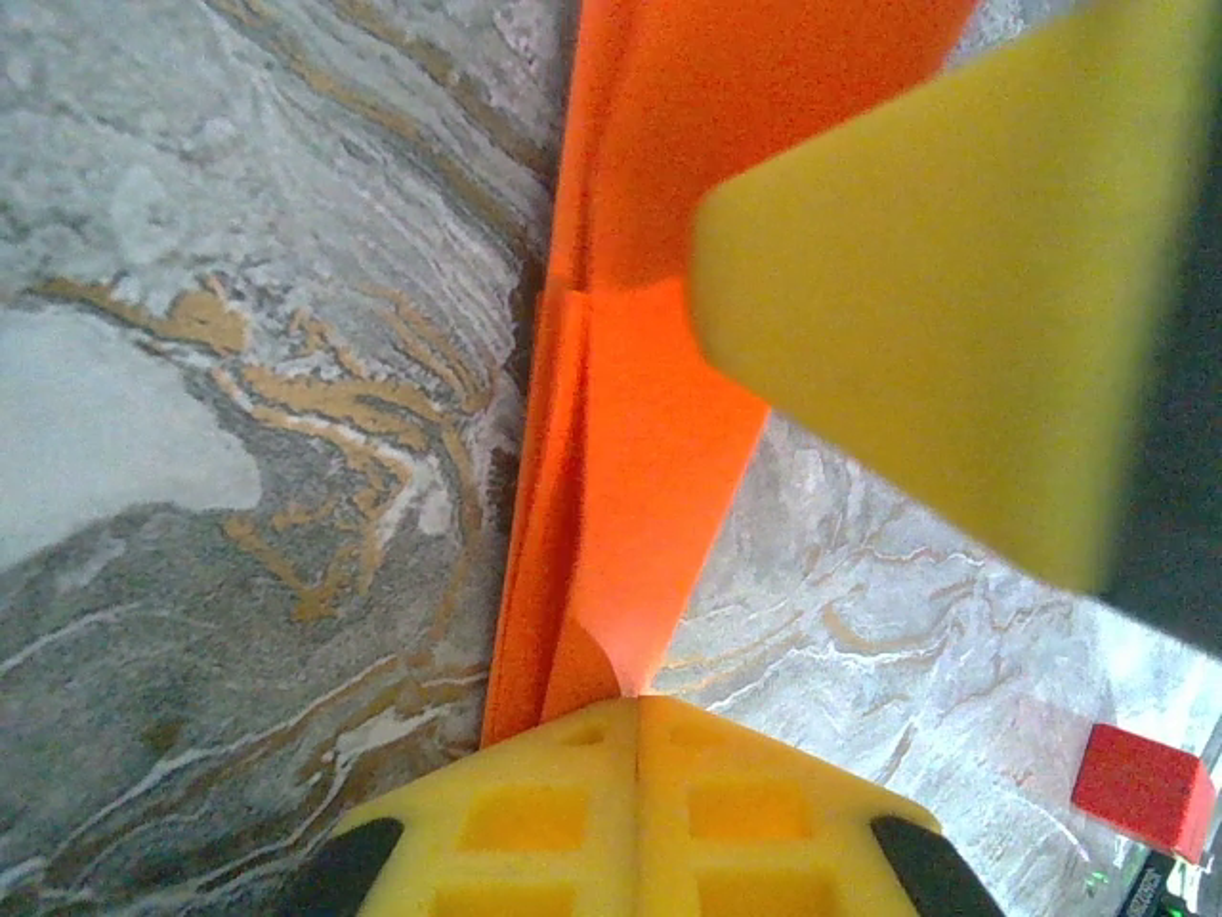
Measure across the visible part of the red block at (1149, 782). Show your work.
Actual size ≈ 3.1 cm
Edge pixels: (1130, 836), (1163, 746)
Size in pixels = sqrt((1163 - 1130)^2 + (836 - 746)^2) = 96 px
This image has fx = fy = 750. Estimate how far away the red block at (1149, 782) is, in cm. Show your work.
Depth = focal length * actual size / size in pixels = 750 * 3.1 / 96 = 24.2 cm
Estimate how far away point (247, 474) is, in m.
0.061
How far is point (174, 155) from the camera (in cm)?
5.4
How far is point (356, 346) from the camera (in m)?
0.065
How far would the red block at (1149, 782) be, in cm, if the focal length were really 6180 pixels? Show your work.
Depth = focal length * actual size / size in pixels = 6180 * 3.1 / 96 = 199.6 cm
